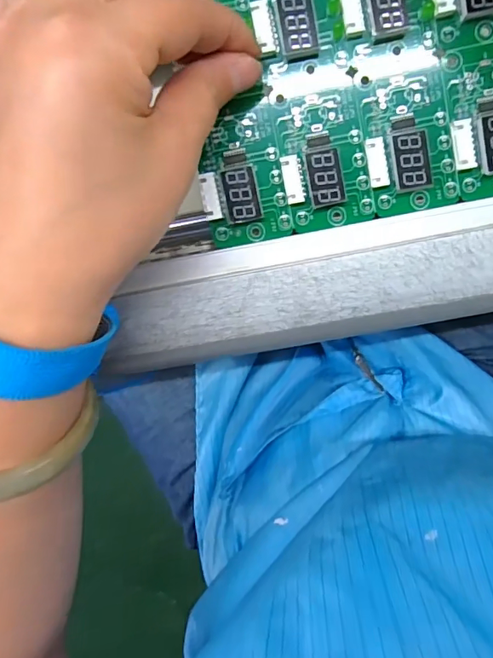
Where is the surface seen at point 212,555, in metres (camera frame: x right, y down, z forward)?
(-0.024, 0.166, 0.379)

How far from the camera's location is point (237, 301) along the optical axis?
8.21 inches

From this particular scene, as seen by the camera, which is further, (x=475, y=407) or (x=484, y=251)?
(x=475, y=407)

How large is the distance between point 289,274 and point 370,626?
0.424 ft

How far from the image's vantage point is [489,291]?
192 mm

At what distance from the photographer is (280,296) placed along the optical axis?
0.205 metres

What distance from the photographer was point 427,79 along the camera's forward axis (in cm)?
18.4

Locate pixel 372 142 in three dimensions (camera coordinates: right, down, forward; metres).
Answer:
(0.053, -0.078, 0.189)

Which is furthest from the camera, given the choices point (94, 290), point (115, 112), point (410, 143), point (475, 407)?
point (475, 407)

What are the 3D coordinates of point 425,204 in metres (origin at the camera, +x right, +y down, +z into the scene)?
(0.078, -0.054, 0.197)

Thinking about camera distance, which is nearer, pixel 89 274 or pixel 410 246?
pixel 89 274

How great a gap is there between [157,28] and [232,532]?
327 millimetres

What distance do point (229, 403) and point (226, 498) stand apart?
2.91 inches

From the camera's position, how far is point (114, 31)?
128 mm

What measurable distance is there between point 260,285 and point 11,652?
19.1 centimetres

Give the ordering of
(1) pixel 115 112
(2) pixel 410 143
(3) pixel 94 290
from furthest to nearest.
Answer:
(2) pixel 410 143 → (3) pixel 94 290 → (1) pixel 115 112

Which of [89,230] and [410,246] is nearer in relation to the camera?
[89,230]

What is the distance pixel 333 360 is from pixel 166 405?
156 mm

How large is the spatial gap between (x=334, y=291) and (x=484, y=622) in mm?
127

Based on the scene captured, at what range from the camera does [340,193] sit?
0.194 meters

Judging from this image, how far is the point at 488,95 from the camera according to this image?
0.181 meters

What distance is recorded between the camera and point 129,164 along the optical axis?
0.141 meters

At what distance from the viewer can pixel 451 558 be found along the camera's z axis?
0.187 metres
